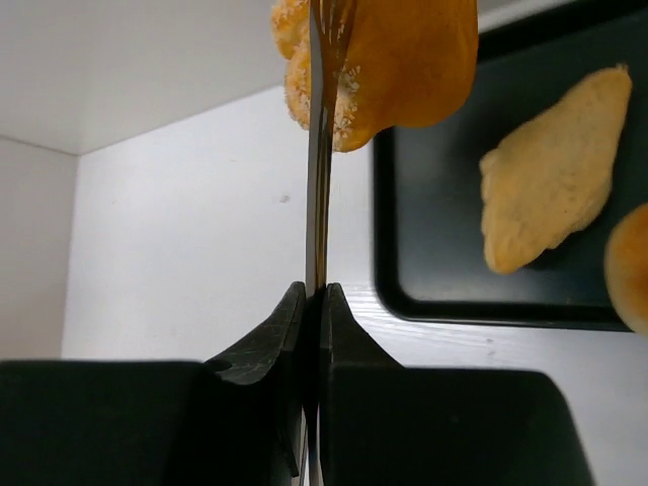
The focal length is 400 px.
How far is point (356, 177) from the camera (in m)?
0.418
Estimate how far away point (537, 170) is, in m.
0.273
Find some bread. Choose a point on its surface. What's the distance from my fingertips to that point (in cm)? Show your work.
Where the fingertips would meet: pixel (317, 291), depth ≈ 14.9 cm
Bread: pixel (548, 174), depth ≈ 26.8 cm
Forward = object depth - fingertip depth = 26.8 - 14.9 = 11.9 cm
Right of the fingertips ≈ 15.2 cm
Down from the fingertips ≈ -6.4 cm
Total distance = sqrt(forward^2 + right^2 + down^2) = sqrt(11.9^2 + 15.2^2 + (-6.4)^2) = 20.3 cm
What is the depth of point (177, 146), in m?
0.614
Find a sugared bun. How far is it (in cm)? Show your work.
Location: (626, 252)
Edge pixels: (626, 216), (626, 324)
Size in the image = 324 - 216 = 108 px
Real size ≈ 7.0 cm
Distance = focal length * real size / size in the image = 400 * 7.0 / 108 = 25.9 cm
